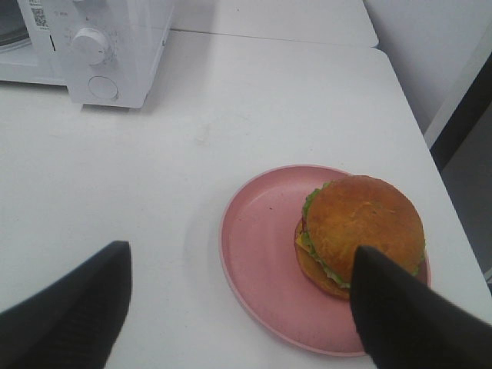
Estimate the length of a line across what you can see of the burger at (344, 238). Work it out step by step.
Real span ≈ 11.2 cm
Edges: (297, 255), (417, 212)
Apparent span = √((417 − 297)² + (255 − 212)²) = 127 px
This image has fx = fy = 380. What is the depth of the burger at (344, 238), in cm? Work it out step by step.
Depth = focal length × real span / apparent span = 380 × 11.2 / 127 = 33.5 cm
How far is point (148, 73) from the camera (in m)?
0.527
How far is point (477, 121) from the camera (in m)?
0.595
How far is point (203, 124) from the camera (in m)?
0.525
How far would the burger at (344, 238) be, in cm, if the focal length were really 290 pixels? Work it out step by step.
Depth = focal length × real span / apparent span = 290 × 11.2 / 127 = 25.6 cm
